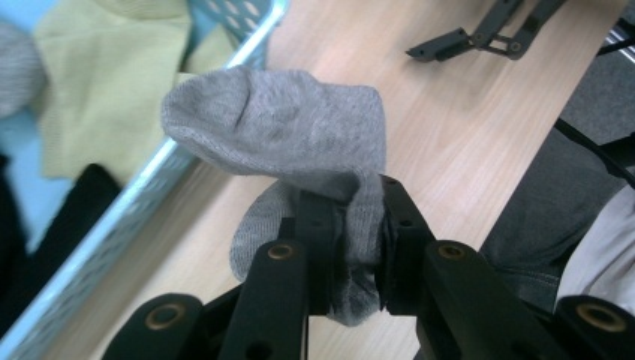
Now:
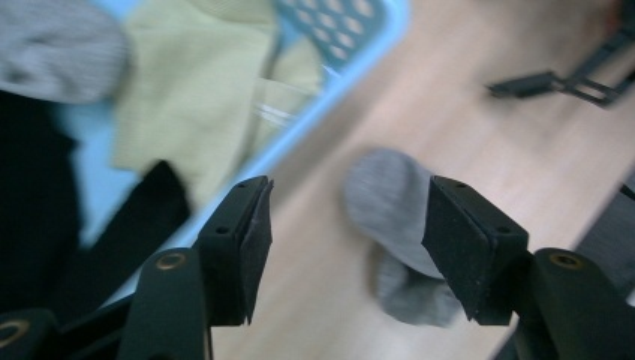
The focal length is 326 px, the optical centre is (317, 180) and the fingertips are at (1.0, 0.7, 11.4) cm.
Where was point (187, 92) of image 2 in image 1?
[108, 94]
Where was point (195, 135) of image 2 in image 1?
[122, 136]
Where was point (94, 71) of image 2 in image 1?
[5, 85]
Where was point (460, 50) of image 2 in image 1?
[380, 19]
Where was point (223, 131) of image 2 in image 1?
[149, 128]
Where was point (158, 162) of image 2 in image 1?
[88, 167]
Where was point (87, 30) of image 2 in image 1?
out of view
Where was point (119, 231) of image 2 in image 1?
[59, 238]
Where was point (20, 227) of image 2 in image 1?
out of view
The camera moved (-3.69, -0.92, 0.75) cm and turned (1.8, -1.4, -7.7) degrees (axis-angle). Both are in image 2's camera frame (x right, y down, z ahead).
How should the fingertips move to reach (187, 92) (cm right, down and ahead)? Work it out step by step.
Same point in image 1: (108, 94)
Lens distortion: small
With the camera's turn undone = (108, 94) rotated by (-1.8, 1.4, 7.7) degrees = (133, 80)
Parallax in x = 133 - 187 = -54 px
Pixels from centre = 133 - 317 = -184 px
Depth = (focal length · move right - pixels from centre · move ahead) / parallax = (326 · (-3.69) - (-184) · 0.75) / (-54) = (-1202.94 - (-138)) / (-54) = -1064.94 / (-54) = 19.7 cm
Right of the camera = (x - centre x) · depth / focal length = (187 - 317) · 19.7 / 326 = -7.9 cm
Down from the camera = (y - centre y) · depth / focal length = (92 - 180) · 19.7 / 326 = -5.3 cm
Offset = (right, down, depth) - fingertips = (-7.9, -5.3, 19.7) - (1.0, 0.7, 11.4) = (-8.9, -6.0, 8.3) cm
Between the fingers? no
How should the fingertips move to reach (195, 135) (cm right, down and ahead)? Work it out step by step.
Same point in image 1: (122, 136)
Lens distortion: small
With the camera's turn undone = (122, 136) rotated by (-1.8, 1.4, 7.7) degrees = (140, 122)
Parallax in x = 140 - 195 = -55 px
Pixels from centre = 140 - 317 = -177 px
Depth = (focal length · move right - pixels from centre · move ahead) / parallax = (326 · (-3.69) - (-177) · 0.75) / (-55) = (-1202.94 - (-132.75)) / (-55) = -1070.19 / (-55) = 19.5 cm
Right of the camera = (x - centre x) · depth / focal length = (195 - 317) · 19.5 / 326 = -7.3 cm
Down from the camera = (y - centre y) · depth / focal length = (135 - 180) · 19.5 / 326 = -2.7 cm
Offset = (right, down, depth) - fingertips = (-7.3, -2.7, 19.5) - (1.0, 0.7, 11.4) = (-8.3, -3.4, 8.1) cm
Between the fingers? no
